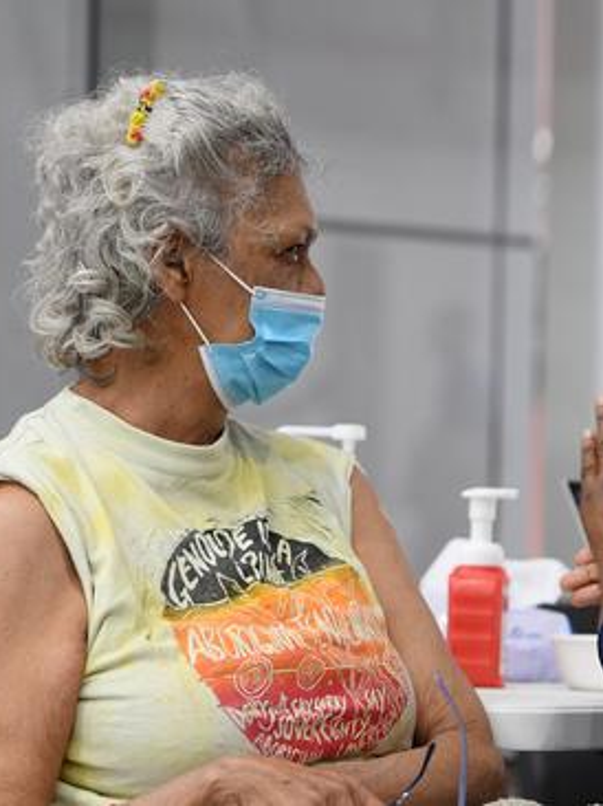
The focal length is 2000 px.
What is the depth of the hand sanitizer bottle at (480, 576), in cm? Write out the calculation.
Edge pixels: (485, 487), (473, 685)
True span ~ 23.5 cm
Apparent span = sqrt((485 - 473)**2 + (685 - 487)**2) = 198 px
Distance from the camera = focal length * true span / apparent span = 2000 * 23.5 / 198 = 237.4 cm
